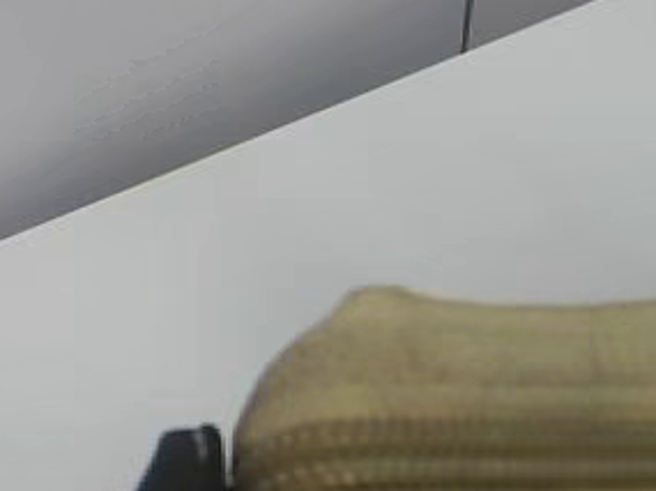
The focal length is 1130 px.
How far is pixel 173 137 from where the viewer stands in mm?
570

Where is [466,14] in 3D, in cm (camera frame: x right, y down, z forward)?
(7.7, -13.0, 64.5)

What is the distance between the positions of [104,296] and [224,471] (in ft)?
1.233

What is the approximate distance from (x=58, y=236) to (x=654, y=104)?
0.964 ft

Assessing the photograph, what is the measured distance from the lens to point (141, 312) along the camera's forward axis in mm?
467

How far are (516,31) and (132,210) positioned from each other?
0.809 ft

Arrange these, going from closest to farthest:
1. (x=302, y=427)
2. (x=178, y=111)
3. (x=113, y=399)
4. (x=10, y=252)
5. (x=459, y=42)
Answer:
1. (x=302, y=427)
2. (x=113, y=399)
3. (x=10, y=252)
4. (x=178, y=111)
5. (x=459, y=42)

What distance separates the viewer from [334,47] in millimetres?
600

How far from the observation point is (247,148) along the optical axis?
544 mm

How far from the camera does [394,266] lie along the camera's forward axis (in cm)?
48.7

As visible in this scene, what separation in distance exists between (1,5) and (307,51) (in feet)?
0.574

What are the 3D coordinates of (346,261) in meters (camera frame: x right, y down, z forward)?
(0.008, 0.007, 0.489)

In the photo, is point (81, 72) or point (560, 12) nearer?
point (81, 72)

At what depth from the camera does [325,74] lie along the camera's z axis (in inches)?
23.94

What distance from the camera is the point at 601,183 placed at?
0.526m

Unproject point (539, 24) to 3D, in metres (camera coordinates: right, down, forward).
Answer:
(0.113, -0.119, 0.618)

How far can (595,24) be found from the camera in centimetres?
61.8

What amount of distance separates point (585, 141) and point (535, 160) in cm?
2.8

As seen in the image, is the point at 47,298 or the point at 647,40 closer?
the point at 47,298

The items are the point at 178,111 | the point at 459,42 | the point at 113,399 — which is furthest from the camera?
the point at 459,42

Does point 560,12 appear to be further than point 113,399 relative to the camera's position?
Yes

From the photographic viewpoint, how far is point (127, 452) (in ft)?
1.365

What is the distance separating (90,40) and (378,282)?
0.172m
